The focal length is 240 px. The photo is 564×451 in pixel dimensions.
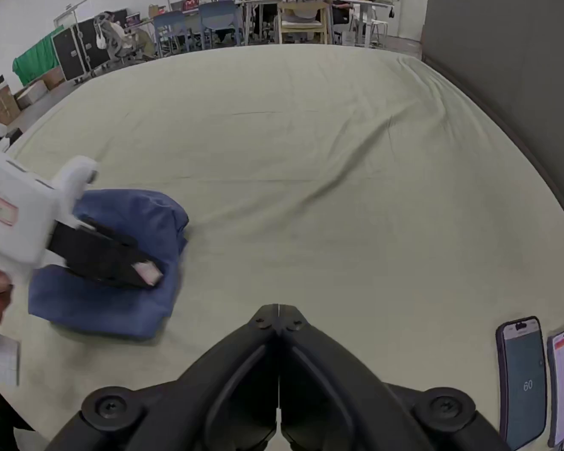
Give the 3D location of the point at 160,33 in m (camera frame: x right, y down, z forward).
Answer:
(-1.735, -2.694, 2.439)

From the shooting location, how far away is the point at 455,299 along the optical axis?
0.226 metres

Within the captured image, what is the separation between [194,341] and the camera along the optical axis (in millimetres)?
216

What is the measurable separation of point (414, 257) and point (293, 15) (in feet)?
9.810

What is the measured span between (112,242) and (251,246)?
0.154 m

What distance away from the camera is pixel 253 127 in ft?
1.477

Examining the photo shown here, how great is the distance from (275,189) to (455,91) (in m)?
0.776

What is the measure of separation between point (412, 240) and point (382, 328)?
0.399ft

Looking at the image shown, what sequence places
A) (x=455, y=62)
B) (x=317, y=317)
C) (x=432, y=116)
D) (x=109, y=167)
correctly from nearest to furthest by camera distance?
(x=317, y=317) < (x=109, y=167) < (x=432, y=116) < (x=455, y=62)

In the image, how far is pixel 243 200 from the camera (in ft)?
1.082

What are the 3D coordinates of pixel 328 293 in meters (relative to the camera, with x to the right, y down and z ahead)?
(0.048, 0.071, 0.245)

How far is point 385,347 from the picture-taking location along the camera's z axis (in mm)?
206

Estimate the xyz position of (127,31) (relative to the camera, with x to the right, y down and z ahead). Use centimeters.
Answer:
(-251.6, -308.9, 252.7)

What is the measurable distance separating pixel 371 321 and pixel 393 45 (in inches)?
205.89

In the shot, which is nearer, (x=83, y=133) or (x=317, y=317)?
(x=317, y=317)

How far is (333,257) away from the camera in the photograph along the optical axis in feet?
0.891

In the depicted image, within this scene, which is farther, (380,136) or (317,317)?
(380,136)

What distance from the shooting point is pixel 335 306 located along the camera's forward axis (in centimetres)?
23.7

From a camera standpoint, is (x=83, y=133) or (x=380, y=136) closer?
(x=380, y=136)

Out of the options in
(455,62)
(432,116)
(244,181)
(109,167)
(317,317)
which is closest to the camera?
(317,317)

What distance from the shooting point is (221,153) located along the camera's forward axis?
40.1 cm

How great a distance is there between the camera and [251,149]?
404mm

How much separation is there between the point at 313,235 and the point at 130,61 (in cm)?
454.3
